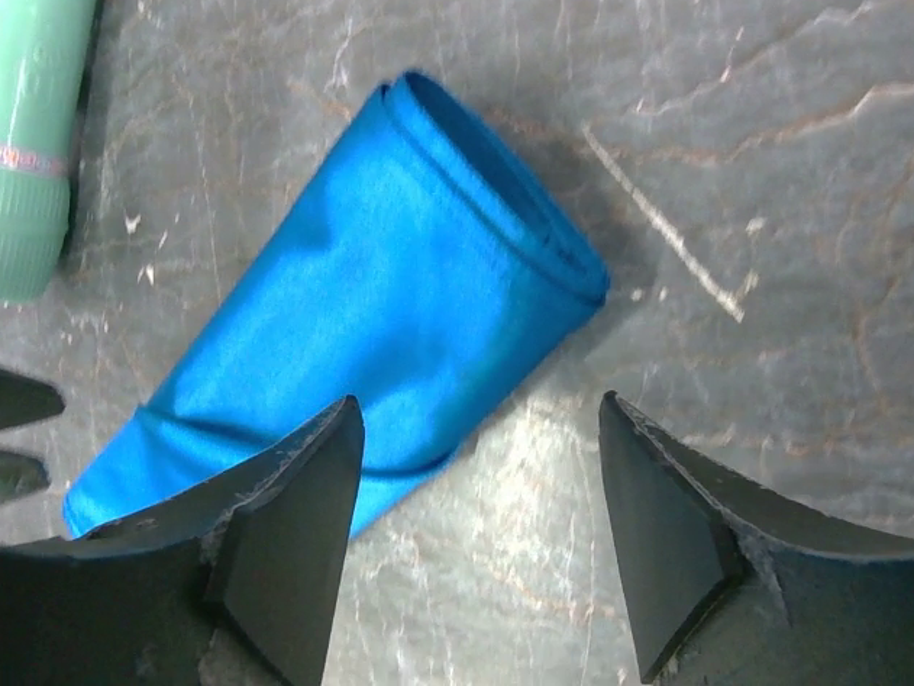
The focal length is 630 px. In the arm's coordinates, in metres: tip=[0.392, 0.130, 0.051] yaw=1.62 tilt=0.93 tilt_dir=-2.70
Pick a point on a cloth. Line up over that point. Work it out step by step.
Cloth: at (423, 279)
Going straight down, the gripper lands at: (548, 389)
Error right in the image ≈ -0.022 m
Error up in the image ≈ 0.032 m
Image right, in the arm's axes = (cos(yaw), sin(yaw)) = (cos(1.62), sin(1.62)) = (-0.049, 0.999)
Image up, in the arm's axes = (-sin(yaw), cos(yaw)) = (-0.999, -0.049)
Move = error right × image right + error up × image up = -0.022 × (-0.049, 0.999) + 0.032 × (-0.999, -0.049) = (-0.031, -0.024) m
New position = tip + move = (0.392, 0.130) + (-0.031, -0.024) = (0.361, 0.106) m
Length of the move = √((-0.031)² + (-0.024)²) = 0.039 m
Lined up already (within 0.02 m)? 0.039 ≥ 0.02, so no
